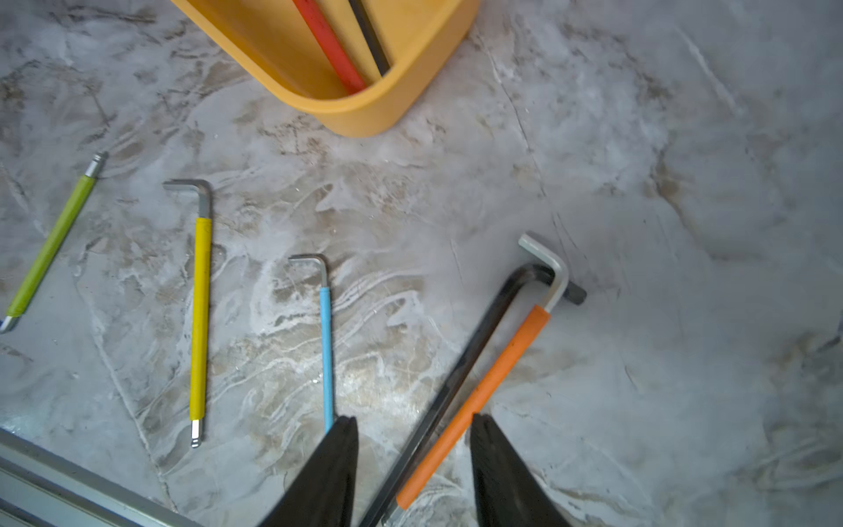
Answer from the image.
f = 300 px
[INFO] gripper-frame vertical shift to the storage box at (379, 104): Up 0.087m.
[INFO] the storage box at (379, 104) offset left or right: Left 0.021m.
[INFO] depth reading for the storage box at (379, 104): 0.157m.
